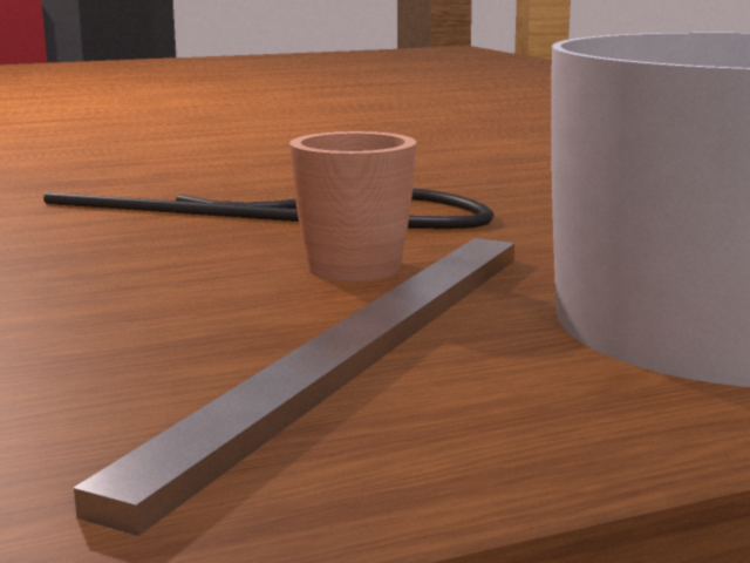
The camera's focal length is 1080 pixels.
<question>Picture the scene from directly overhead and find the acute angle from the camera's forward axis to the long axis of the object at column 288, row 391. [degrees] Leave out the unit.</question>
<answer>27</answer>
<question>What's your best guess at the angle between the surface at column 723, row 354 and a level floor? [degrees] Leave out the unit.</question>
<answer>85</answer>
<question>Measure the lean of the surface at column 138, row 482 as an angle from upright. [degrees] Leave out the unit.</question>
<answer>90</answer>
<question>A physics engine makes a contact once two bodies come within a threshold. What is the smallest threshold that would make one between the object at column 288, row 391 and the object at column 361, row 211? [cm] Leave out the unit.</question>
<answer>1.8</answer>
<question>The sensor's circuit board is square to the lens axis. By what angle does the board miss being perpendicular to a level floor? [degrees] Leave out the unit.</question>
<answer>17</answer>
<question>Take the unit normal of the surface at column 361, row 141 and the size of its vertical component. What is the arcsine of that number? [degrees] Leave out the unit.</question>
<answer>3</answer>
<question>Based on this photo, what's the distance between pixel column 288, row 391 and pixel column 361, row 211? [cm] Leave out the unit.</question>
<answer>13.3</answer>
